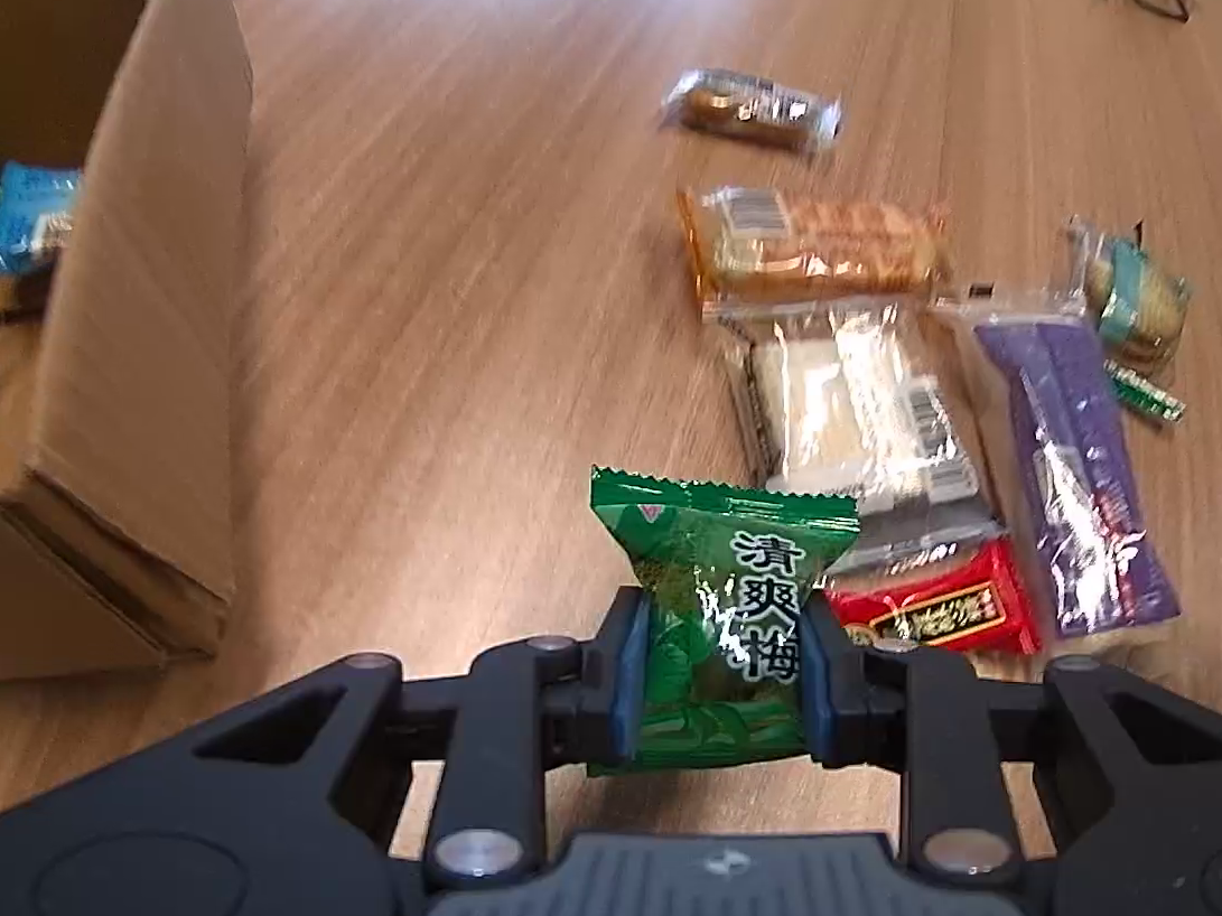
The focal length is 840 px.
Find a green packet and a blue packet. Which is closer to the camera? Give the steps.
Green packet: at (729, 562), depth: about 14.8 cm
Blue packet: at (33, 218), depth: about 18.6 cm
Comparison: 14.8 < 18.6
Closer to the camera: green packet
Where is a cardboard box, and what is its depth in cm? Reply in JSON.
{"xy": [57, 532], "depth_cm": 10.4}
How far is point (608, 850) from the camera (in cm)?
6.0
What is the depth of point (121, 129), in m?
0.136
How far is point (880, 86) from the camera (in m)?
0.367
